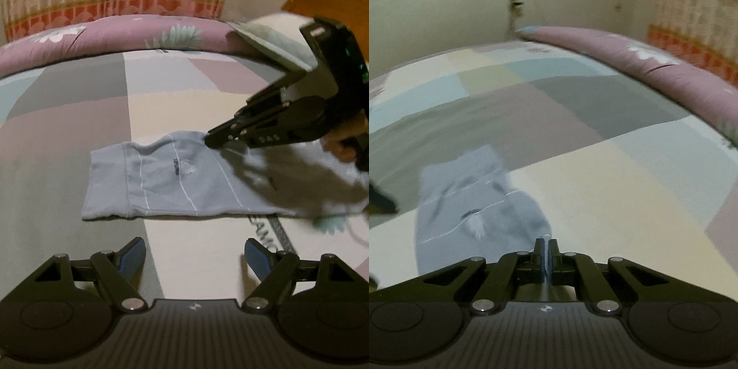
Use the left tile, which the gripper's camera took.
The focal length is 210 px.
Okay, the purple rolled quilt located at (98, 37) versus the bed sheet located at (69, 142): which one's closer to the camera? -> The bed sheet
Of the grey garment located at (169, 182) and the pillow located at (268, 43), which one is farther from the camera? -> The pillow
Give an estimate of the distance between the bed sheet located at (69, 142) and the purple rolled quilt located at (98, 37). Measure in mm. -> 449 millimeters
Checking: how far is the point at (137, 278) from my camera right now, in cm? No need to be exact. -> 14 centimeters
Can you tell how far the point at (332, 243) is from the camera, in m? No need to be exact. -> 0.18 meters
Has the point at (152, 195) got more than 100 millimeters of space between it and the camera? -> Yep
